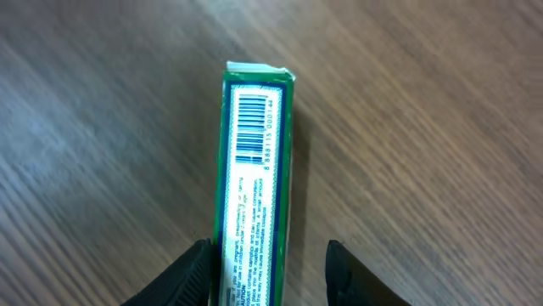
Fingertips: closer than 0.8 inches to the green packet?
no
